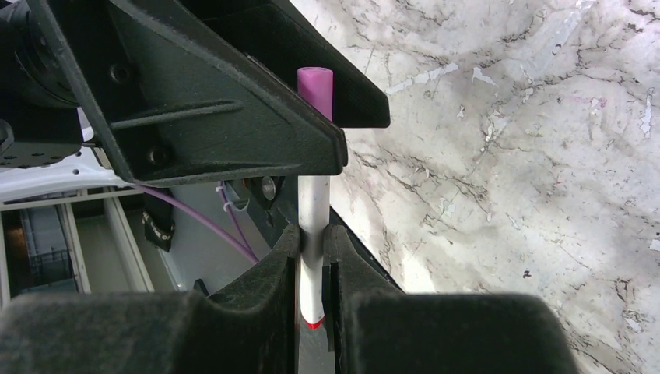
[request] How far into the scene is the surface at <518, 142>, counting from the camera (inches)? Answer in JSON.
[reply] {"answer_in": 8.1}
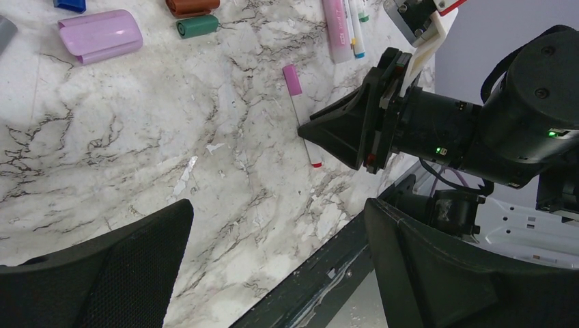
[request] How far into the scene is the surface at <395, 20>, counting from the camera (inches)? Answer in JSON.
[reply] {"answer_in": 8.1}
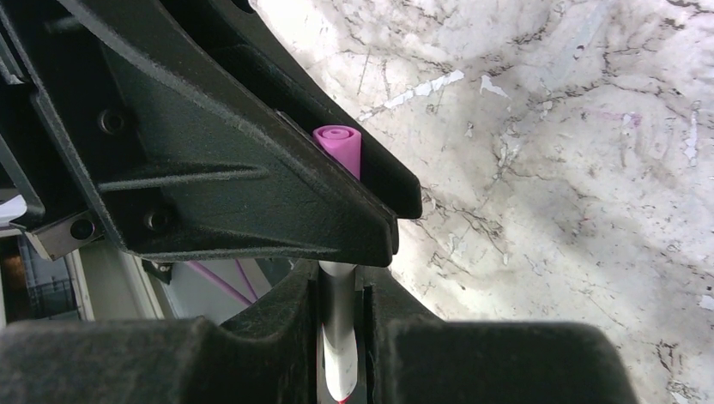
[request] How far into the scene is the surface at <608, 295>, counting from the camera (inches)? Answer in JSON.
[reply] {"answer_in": 6.5}
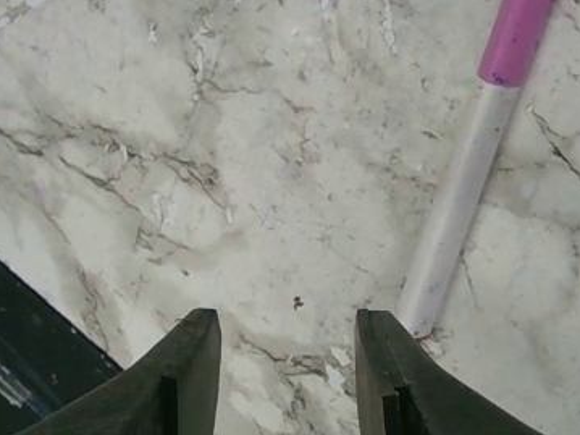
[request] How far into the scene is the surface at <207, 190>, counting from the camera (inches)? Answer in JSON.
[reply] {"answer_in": 10.7}
